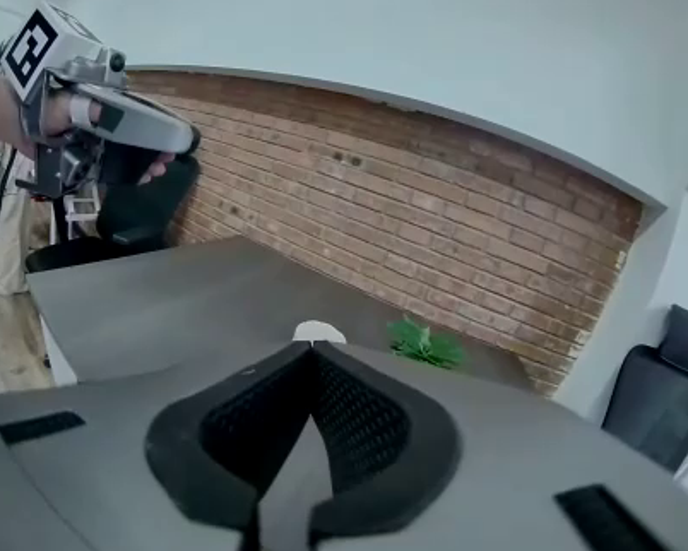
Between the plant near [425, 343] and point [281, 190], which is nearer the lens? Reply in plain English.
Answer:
The plant near [425, 343], I think.
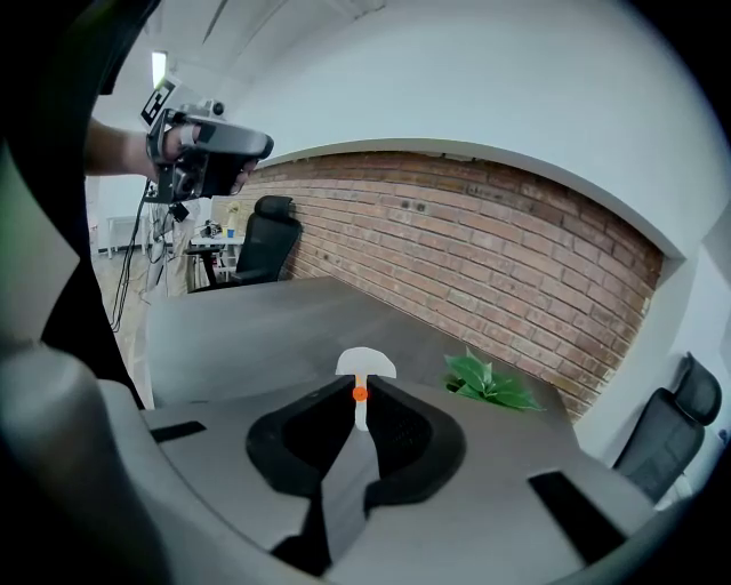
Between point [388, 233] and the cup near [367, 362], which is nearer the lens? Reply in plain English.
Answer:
The cup near [367, 362], I think.
